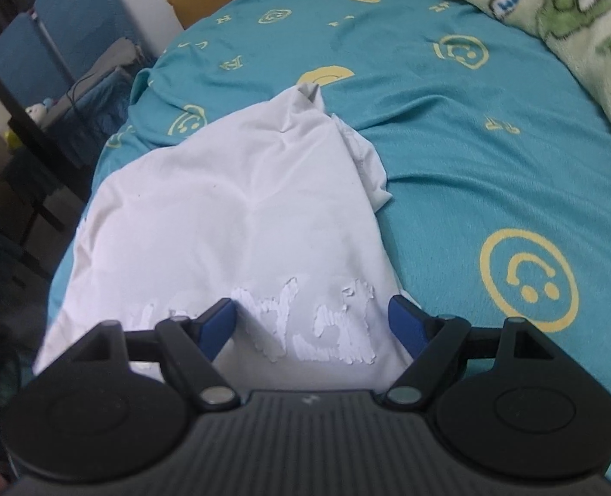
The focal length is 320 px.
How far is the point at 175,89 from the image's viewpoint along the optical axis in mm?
491

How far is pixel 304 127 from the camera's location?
0.239m

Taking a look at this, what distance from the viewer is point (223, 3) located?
0.813 m

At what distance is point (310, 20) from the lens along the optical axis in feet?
1.614

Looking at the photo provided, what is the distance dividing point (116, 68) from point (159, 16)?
0.370 m

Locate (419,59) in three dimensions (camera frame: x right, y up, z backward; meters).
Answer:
(0.140, 0.231, -0.329)

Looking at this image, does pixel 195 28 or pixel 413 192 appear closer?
pixel 413 192

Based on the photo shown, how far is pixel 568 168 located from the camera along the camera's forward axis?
20.0 centimetres

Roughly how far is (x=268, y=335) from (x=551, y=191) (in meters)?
0.227

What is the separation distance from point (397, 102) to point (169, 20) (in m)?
1.210

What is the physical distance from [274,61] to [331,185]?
0.336 m

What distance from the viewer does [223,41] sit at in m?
0.543

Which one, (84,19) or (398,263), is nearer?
(398,263)

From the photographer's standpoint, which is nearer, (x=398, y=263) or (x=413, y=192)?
(x=398, y=263)

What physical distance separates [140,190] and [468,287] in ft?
0.924

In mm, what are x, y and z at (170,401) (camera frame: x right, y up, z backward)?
(-26, -30, -54)

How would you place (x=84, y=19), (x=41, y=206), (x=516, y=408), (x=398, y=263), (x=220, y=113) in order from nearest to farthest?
(x=516, y=408) < (x=398, y=263) < (x=220, y=113) < (x=84, y=19) < (x=41, y=206)

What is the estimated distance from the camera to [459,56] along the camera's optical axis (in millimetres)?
323

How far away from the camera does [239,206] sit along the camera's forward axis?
223 mm

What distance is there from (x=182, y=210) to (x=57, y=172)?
797 millimetres

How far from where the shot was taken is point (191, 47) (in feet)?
1.908

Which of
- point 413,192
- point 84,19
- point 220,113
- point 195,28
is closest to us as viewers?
point 413,192

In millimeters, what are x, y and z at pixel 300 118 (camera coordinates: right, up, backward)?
(-4, 104, -243)
